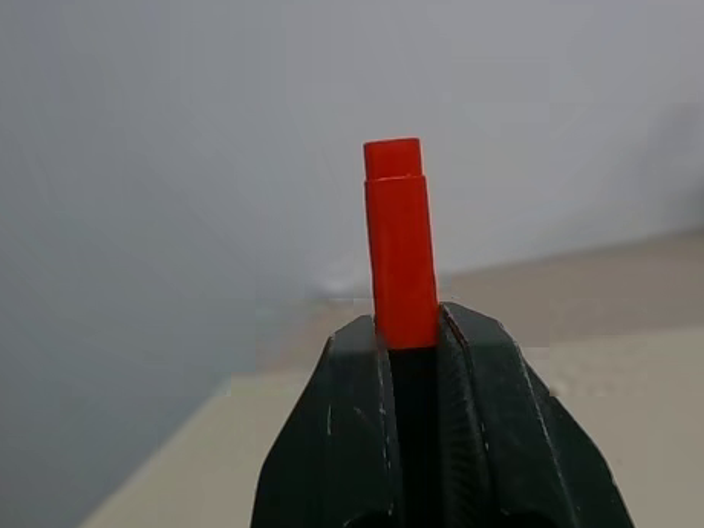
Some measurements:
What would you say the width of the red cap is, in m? 0.010
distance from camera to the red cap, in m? 0.094
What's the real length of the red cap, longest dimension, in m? 0.034
